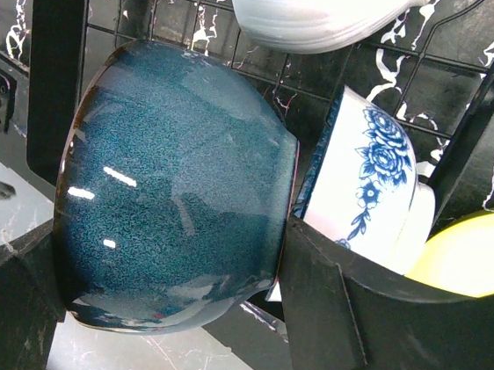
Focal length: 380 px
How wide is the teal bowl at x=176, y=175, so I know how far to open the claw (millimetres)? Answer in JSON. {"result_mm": 72}
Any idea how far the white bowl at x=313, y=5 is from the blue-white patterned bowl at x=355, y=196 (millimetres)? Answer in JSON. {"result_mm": 75}
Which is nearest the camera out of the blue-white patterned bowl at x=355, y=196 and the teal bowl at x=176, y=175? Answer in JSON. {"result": "teal bowl"}
